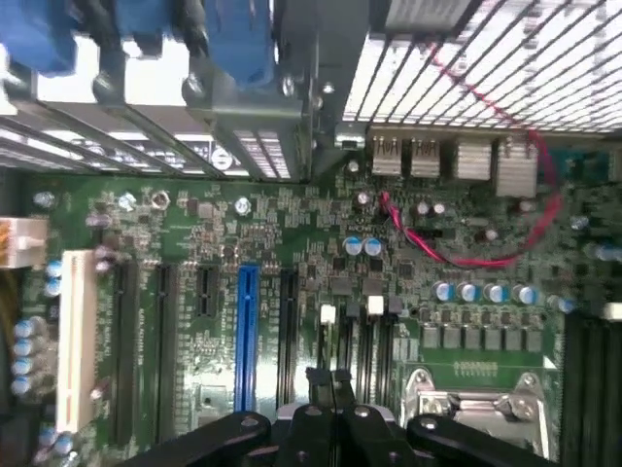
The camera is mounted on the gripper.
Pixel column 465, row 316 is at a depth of 193 millimeters.
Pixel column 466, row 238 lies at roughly 194 millimeters from the camera.
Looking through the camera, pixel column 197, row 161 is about 151 millimeters away.
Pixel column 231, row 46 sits 71 millimeters from the camera.
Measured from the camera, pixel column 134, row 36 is 78 millimeters away.
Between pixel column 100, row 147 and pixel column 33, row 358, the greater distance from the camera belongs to pixel column 33, row 358.
